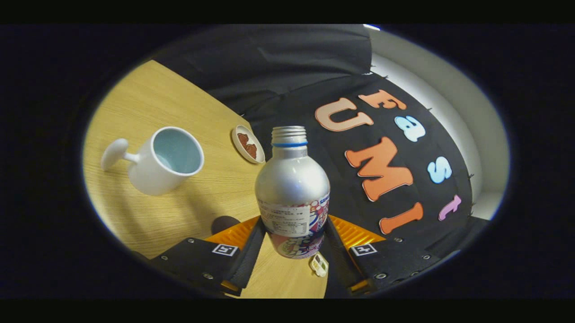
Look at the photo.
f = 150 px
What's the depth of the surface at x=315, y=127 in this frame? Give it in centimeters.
Approximately 85.9 cm
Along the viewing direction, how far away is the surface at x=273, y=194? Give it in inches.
Approximately 4.1 in
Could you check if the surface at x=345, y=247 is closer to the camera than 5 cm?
No
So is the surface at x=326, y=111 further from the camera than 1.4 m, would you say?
No
